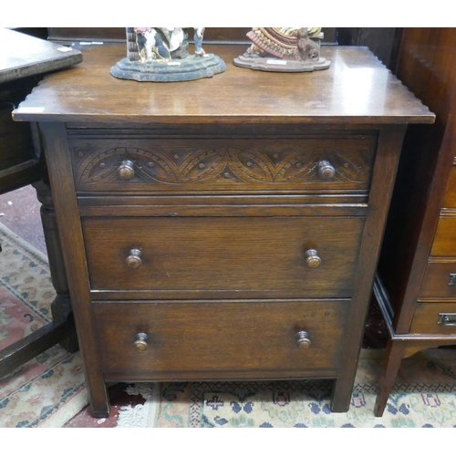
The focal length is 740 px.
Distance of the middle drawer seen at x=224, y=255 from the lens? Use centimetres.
146.2 cm
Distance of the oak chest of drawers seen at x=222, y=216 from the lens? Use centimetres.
141.2 cm
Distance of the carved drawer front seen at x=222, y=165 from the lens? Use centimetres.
135.5 cm
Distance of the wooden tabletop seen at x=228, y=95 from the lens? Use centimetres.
135.9 cm
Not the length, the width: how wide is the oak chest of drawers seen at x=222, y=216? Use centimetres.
74.1 cm
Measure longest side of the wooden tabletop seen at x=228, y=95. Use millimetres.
727 mm
